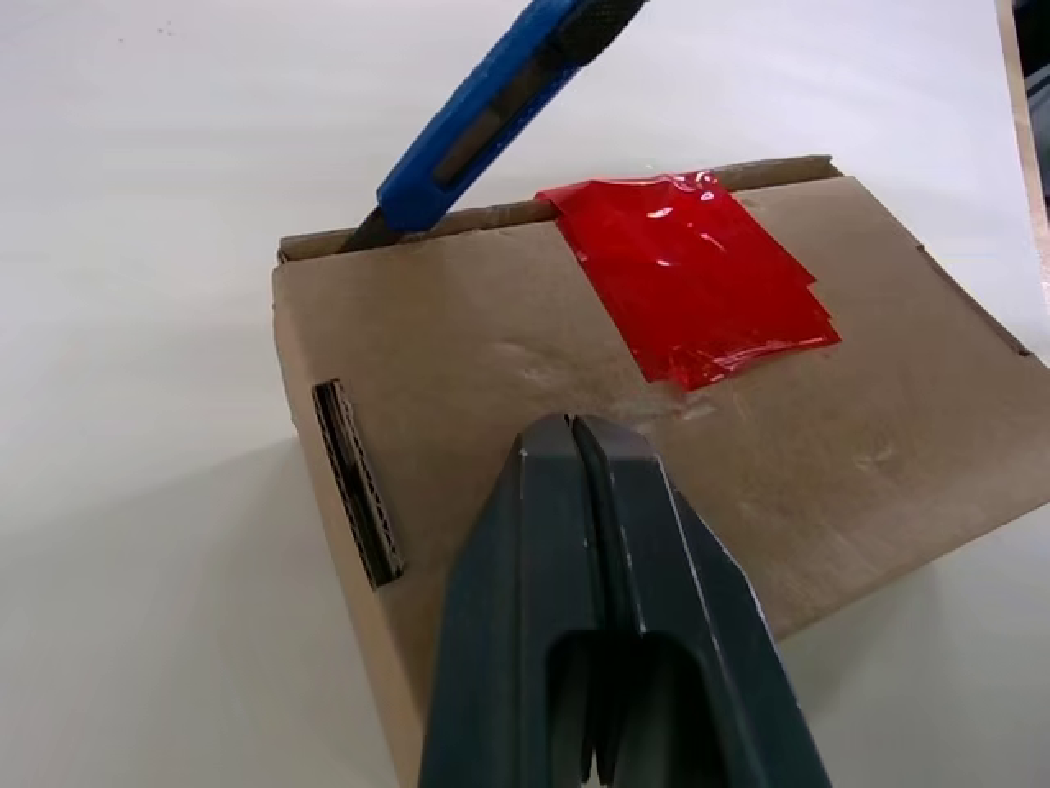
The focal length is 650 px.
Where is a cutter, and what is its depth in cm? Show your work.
Position in the image: (478, 120)
Opposite edges: (460, 83), (516, 137)
Apparent size = √((516 - 460)² + (137 - 83)²) = 78 px
Physical size ≈ 1.4 cm
Depth = focal length · physical size / apparent size = 650 · 1.4 / 78 = 11.7 cm
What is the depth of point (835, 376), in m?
0.123
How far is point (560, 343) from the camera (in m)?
0.115
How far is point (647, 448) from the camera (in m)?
0.082
